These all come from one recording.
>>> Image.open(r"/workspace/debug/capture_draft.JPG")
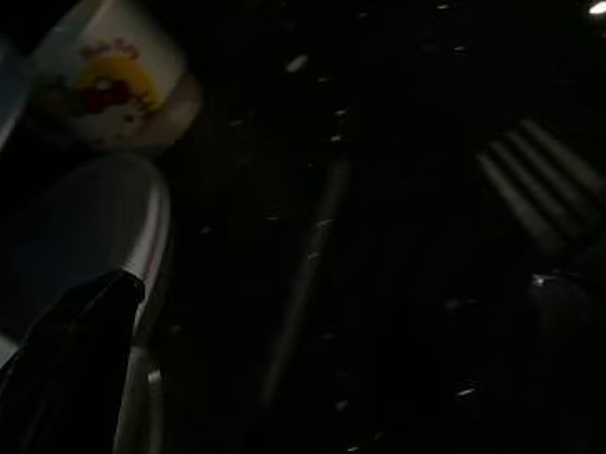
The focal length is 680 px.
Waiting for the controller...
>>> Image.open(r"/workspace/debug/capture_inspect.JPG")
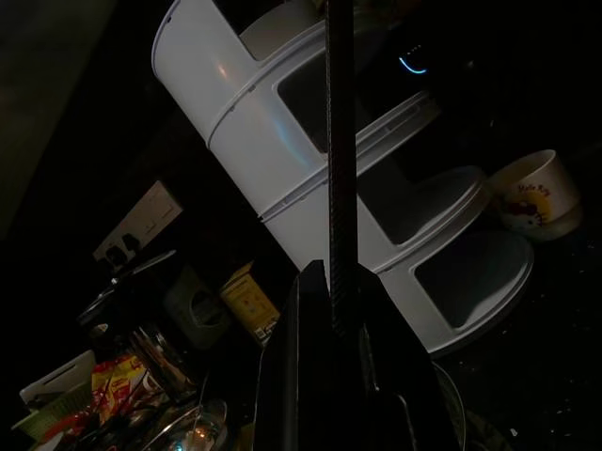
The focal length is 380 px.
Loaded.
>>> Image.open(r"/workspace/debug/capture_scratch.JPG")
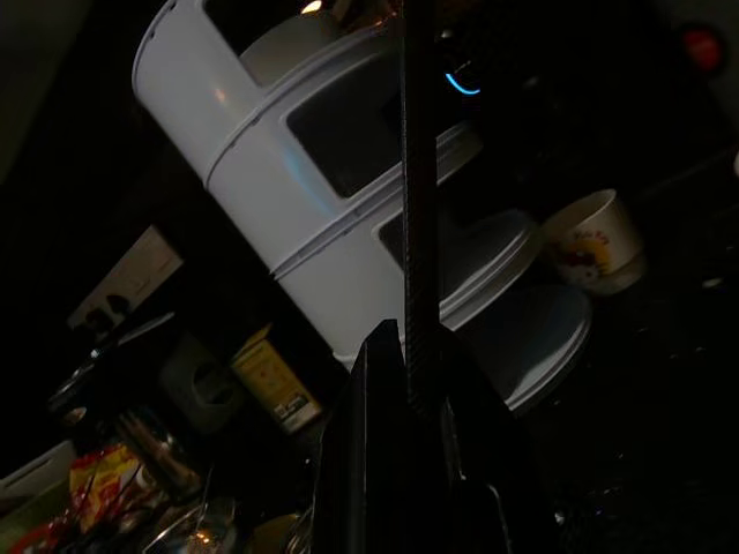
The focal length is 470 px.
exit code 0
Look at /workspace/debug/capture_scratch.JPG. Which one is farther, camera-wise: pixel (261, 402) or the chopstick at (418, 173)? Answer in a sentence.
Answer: For pixel (261, 402) versus the chopstick at (418, 173), the deeper object is pixel (261, 402).
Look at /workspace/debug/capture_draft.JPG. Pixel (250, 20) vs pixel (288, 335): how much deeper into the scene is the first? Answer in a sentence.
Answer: Pixel (250, 20) is farther from the camera than pixel (288, 335) by 21 cm.
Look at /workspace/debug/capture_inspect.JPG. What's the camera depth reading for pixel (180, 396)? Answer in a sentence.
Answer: Pixel (180, 396) appears at a camera distance of 61 cm.
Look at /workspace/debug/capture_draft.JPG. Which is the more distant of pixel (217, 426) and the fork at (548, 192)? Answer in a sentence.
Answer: As for pixel (217, 426) and the fork at (548, 192), the farther away is pixel (217, 426).
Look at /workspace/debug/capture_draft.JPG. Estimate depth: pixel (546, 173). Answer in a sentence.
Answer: The estimated depth of pixel (546, 173) from the camera is 17 cm.
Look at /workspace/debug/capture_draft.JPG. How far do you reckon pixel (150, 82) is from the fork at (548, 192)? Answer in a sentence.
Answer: As the crow flies, pixel (150, 82) to the fork at (548, 192) is 26 cm.
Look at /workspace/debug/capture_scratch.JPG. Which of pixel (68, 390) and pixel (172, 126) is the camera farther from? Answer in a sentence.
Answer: In terms of distance to the camera, between pixel (68, 390) and pixel (172, 126) the larger belongs to pixel (68, 390).
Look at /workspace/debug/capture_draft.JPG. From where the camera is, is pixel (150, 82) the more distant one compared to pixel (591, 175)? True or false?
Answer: true
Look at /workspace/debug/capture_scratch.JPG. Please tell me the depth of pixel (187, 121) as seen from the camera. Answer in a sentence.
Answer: Pixel (187, 121) has a depth from the camera of 39 cm.
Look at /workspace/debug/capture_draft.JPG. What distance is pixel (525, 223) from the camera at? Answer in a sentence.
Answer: In camera coordinates, pixel (525, 223) has a depth of 17 cm.
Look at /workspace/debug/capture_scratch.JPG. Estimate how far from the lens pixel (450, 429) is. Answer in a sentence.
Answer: The camera sees pixel (450, 429) at a depth of 7 cm.
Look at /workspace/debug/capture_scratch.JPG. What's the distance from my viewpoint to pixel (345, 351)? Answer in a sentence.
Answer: The estimated depth of pixel (345, 351) from the camera is 43 cm.
